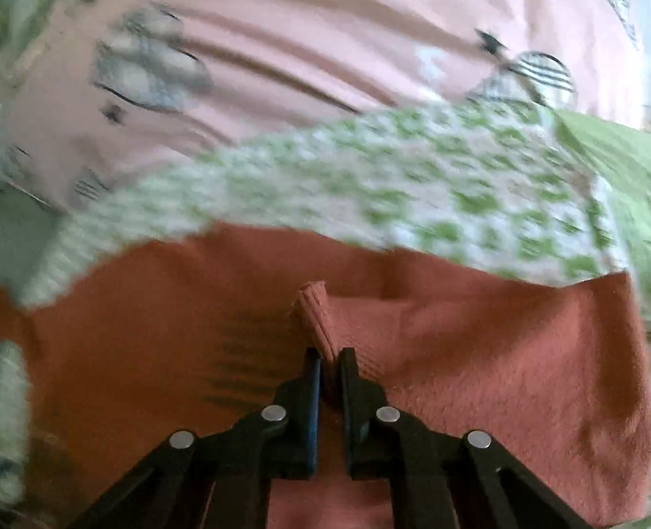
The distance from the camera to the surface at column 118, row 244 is 14.2 inches.
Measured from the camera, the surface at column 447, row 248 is 8.5 inches away.
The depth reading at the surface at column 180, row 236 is 13.2 inches.
